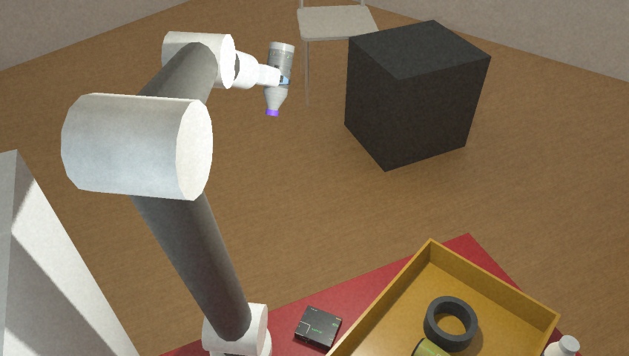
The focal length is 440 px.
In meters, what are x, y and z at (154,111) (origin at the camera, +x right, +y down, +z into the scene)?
(-0.137, -0.057, 0.377)

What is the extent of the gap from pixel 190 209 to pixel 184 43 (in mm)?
388

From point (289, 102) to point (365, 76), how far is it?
0.714m

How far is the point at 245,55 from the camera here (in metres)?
0.859

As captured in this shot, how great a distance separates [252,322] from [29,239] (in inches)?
16.60

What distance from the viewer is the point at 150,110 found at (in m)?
0.378

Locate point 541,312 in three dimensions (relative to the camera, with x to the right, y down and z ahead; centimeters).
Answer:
(46.7, 27.7, 90.4)

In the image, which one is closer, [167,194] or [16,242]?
[167,194]

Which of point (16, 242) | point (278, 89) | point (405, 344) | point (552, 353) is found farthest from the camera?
point (278, 89)

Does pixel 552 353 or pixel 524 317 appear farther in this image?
pixel 524 317

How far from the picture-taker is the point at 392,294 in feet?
3.190

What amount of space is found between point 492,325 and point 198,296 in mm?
651

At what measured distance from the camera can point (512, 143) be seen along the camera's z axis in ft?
8.016

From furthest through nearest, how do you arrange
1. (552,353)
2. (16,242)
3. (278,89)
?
1. (278,89)
2. (552,353)
3. (16,242)

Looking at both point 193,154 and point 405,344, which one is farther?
point 405,344

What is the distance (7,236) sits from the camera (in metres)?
0.424

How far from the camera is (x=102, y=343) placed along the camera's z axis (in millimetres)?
638

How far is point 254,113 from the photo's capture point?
2.659 metres

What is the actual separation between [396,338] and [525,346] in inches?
10.42

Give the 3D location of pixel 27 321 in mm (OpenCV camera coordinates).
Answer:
(-263, 131, 401)

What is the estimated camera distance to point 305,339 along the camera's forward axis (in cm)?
90.6

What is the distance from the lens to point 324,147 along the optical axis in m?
2.417

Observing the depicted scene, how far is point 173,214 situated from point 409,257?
0.748 m
